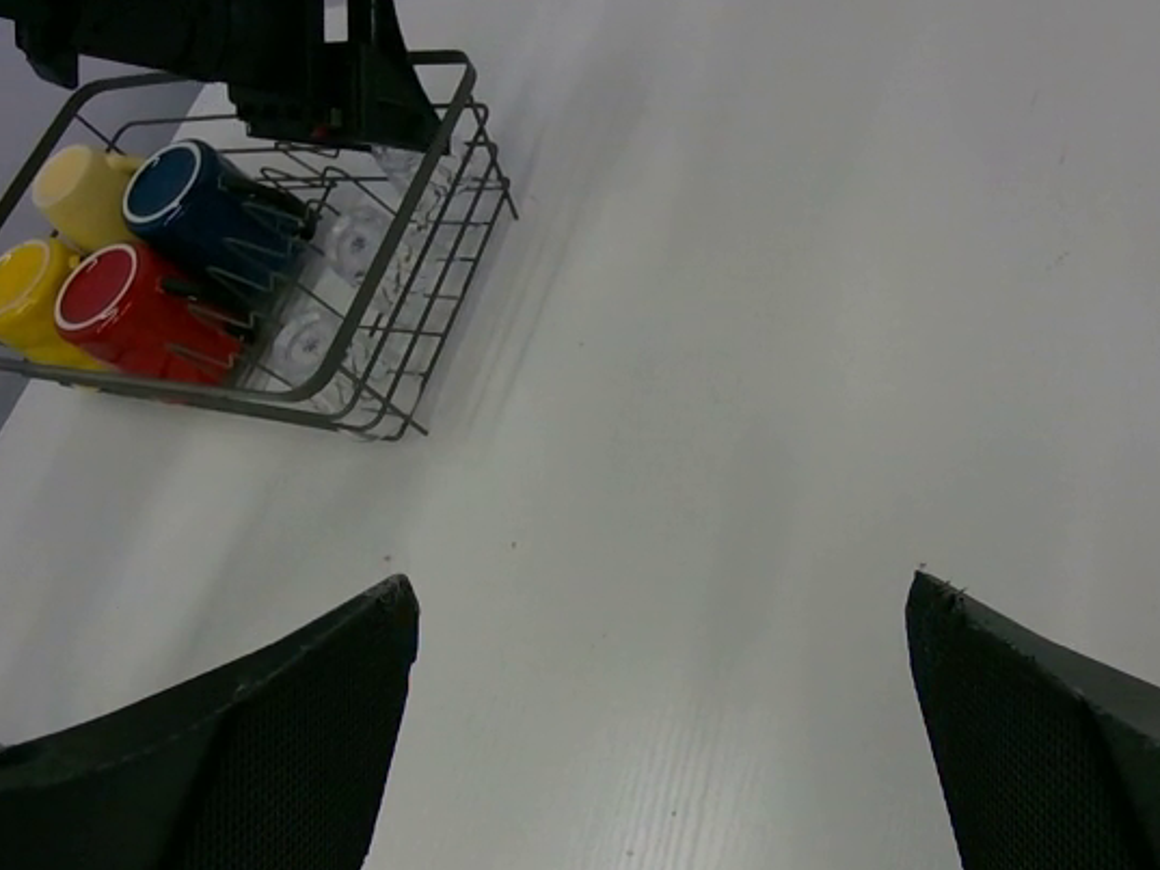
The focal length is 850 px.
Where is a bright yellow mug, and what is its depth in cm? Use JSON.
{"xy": [78, 186], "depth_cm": 59.2}
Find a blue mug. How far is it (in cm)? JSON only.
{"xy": [232, 229], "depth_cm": 59.4}
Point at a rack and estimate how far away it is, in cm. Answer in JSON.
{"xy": [471, 201], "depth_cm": 62.8}
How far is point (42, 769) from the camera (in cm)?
6.9
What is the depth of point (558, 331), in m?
0.553
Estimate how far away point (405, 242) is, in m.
0.630
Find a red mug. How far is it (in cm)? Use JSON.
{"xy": [126, 305], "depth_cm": 54.3}
